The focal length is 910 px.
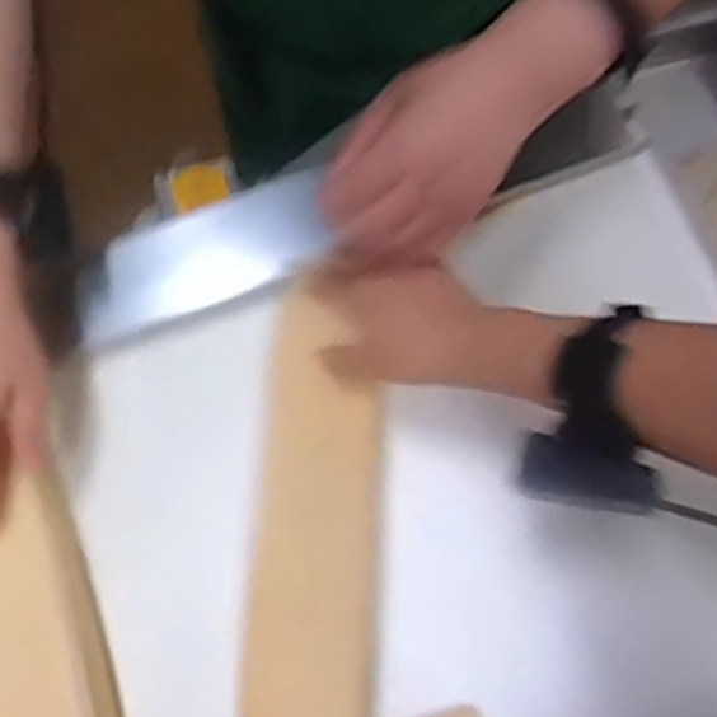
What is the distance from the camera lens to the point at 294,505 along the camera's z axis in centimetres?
60.0

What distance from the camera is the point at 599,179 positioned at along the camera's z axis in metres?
0.690

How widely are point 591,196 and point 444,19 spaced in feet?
0.616

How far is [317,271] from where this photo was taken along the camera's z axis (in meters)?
0.618

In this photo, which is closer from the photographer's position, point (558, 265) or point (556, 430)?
point (556, 430)

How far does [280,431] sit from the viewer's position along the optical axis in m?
0.605

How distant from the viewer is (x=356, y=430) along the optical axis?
599mm

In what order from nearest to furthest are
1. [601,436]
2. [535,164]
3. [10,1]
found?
[601,436] < [10,1] < [535,164]

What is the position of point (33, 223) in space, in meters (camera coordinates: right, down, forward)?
(-0.231, -0.096, 0.638)

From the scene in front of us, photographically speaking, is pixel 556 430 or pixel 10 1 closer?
pixel 556 430

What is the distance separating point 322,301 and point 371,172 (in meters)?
0.139

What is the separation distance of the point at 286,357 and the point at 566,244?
23.9 centimetres

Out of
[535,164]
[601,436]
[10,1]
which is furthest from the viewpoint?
[535,164]

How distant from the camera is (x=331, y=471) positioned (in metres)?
0.599

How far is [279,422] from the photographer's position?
605mm

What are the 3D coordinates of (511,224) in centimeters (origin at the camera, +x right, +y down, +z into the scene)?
(11.3, -10.0, 69.5)

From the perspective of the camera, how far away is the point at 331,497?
0.597 metres

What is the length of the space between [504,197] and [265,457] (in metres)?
0.266

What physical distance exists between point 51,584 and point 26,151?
0.285m

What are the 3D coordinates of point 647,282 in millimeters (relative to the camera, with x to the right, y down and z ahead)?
(215, -56, 701)

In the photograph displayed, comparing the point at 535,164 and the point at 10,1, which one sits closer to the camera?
the point at 10,1

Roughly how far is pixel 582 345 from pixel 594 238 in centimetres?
25.6

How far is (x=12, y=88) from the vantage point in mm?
571
